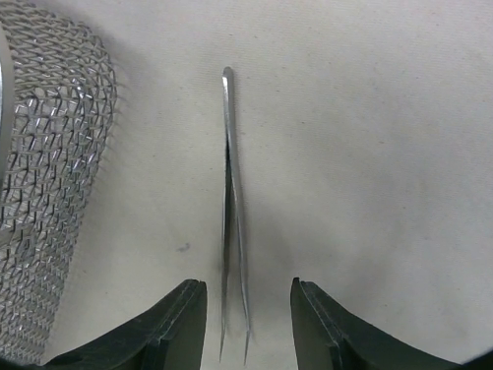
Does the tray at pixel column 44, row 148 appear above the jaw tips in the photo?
Yes.

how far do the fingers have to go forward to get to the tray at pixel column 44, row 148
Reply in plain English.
Looks like 1.2cm.

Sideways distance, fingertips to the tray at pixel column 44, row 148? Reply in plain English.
5.8cm to the left, more or less.

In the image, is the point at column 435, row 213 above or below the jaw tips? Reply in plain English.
In the image, the point at column 435, row 213 is above the jaw tips.

